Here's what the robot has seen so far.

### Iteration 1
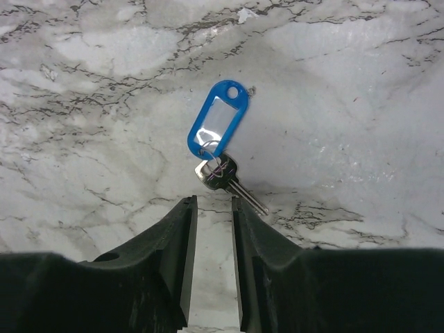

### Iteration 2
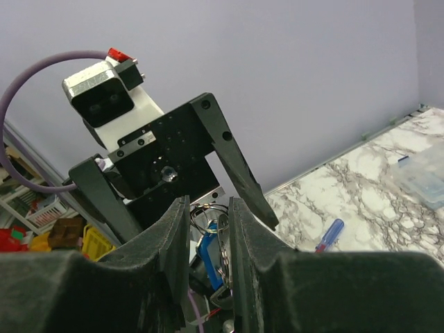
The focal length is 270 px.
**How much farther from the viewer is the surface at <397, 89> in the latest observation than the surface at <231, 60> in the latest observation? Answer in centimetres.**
15.0 centimeters

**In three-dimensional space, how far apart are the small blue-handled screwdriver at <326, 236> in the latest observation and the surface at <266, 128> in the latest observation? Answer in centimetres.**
33.8 centimeters

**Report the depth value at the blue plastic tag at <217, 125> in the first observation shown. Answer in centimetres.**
15.7 centimeters

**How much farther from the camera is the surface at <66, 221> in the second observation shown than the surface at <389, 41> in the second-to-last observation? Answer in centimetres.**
212.1 centimeters

